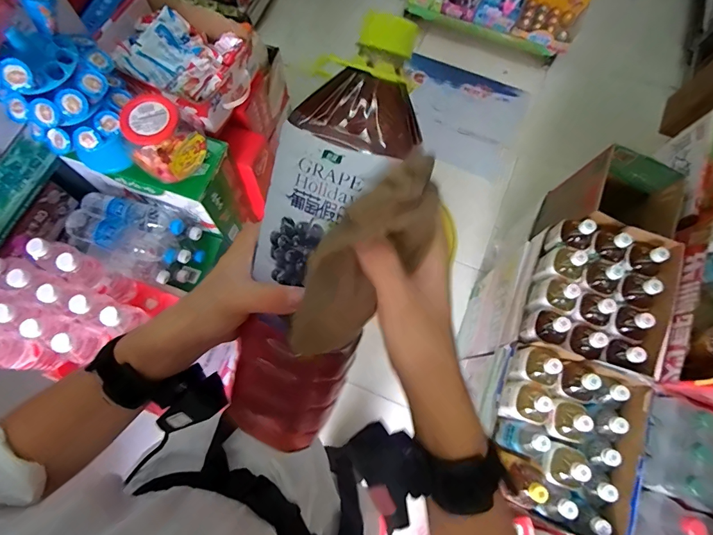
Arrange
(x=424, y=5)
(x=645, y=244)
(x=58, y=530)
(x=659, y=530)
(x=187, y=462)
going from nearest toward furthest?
(x=58, y=530) → (x=187, y=462) → (x=659, y=530) → (x=645, y=244) → (x=424, y=5)

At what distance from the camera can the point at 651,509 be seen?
790 millimetres

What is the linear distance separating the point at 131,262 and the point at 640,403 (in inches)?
44.09

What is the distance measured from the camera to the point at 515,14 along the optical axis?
1.732 m

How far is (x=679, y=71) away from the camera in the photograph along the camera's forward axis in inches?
75.50

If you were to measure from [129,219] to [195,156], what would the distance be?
0.231 m

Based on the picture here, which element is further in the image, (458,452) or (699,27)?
(699,27)

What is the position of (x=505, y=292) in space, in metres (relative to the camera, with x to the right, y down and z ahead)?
(0.440, 0.076, 1.210)

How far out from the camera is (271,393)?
289mm

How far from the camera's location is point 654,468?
80.4 cm

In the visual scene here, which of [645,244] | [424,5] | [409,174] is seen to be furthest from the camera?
[424,5]

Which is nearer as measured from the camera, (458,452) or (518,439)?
(458,452)

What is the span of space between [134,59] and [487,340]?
3.779 feet

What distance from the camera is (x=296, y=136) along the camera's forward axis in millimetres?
218

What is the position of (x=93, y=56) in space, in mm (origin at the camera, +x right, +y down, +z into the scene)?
(-457, -366, 671)

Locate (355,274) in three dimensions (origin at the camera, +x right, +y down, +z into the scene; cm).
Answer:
(-0.1, 0.4, 22.1)

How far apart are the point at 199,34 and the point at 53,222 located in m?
0.571

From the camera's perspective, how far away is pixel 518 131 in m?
1.789

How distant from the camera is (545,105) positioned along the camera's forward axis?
1899 mm

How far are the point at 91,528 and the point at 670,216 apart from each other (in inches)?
50.31

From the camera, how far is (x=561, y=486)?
83.4 cm

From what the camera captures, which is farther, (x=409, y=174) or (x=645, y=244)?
(x=645, y=244)

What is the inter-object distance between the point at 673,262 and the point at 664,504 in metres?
0.509
